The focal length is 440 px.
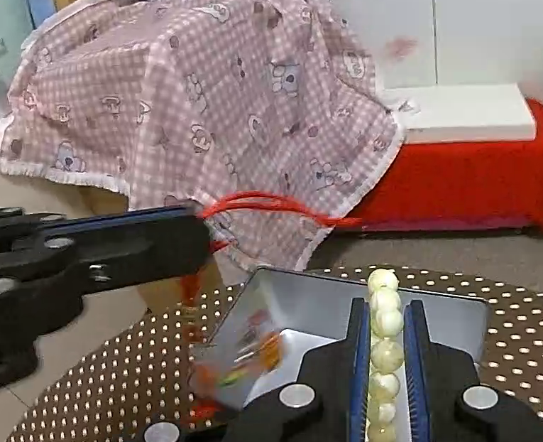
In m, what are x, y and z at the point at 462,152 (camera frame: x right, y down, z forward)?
(0.495, -0.181, 1.061)

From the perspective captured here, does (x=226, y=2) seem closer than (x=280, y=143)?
Yes

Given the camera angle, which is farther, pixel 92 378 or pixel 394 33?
pixel 394 33

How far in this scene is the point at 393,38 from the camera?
1.26 m

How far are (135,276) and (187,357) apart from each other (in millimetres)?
222

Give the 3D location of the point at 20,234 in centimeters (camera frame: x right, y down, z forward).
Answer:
(-8.4, 0.5, 12.7)

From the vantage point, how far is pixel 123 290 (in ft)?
4.03

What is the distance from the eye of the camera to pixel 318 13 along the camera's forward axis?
1023 millimetres

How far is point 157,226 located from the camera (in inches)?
4.88

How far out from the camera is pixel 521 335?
247mm

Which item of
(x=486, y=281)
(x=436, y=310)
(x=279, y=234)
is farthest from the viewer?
(x=279, y=234)

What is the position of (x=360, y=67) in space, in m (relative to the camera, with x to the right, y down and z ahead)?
(0.227, -0.414, 1.113)

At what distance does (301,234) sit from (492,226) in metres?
0.58

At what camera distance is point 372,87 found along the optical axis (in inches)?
44.33

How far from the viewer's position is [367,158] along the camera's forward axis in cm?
114.5

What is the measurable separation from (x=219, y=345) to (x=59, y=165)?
2.822 ft

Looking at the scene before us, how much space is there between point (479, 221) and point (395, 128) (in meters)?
0.38

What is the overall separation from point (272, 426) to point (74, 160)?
100.8 cm

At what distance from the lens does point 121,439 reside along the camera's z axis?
27.4 centimetres

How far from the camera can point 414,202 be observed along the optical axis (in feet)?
3.93

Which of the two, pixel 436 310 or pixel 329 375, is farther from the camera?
pixel 436 310

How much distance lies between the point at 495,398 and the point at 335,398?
3.1 centimetres

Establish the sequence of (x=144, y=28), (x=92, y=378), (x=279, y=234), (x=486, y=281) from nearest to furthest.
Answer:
(x=486, y=281) < (x=92, y=378) < (x=144, y=28) < (x=279, y=234)
